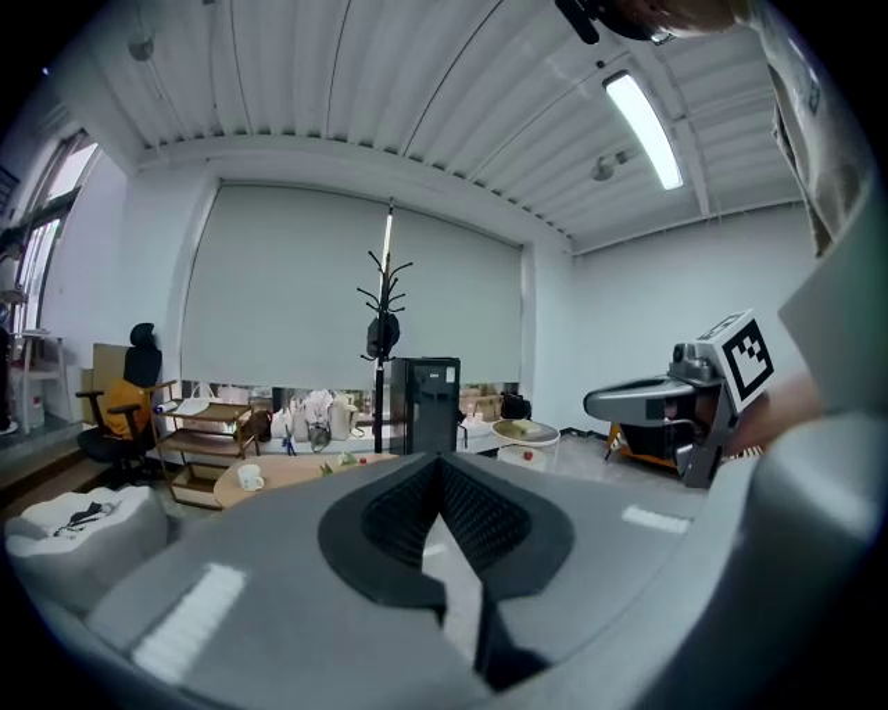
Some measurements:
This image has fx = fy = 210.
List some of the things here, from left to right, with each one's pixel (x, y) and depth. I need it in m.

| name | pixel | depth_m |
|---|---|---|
| white bag | [282, 422] | 1.320 |
| white bag | [299, 429] | 1.331 |
| white bag | [317, 405] | 1.464 |
| white bag | [342, 415] | 1.502 |
| black coat rack | [382, 305] | 1.297 |
| black cabinet | [423, 391] | 1.343 |
| round side table | [509, 441] | 1.579 |
| black bag | [515, 407] | 2.248 |

